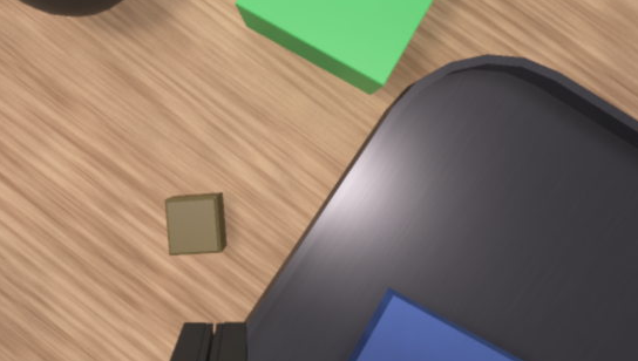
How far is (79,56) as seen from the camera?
163 millimetres

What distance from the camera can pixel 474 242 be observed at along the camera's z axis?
0.172 m

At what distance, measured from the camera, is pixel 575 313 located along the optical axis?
176 millimetres

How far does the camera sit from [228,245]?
0.172 meters

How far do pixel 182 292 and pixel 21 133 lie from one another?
0.304ft

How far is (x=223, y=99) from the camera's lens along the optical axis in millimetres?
167

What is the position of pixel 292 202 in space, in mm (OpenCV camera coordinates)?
(-11, 8, 171)

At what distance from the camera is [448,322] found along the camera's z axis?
17.0 centimetres

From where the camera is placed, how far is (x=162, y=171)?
168 millimetres

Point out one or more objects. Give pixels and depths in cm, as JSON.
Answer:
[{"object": "block", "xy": [196, 224], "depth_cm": 15.7}, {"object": "tray", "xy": [530, 258], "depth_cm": 17.3}]

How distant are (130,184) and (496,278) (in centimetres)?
14.5

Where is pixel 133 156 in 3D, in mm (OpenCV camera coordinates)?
(-75, -10, 167)

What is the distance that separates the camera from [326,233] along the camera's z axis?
6.69 inches

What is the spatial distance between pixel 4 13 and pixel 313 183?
5.65 inches
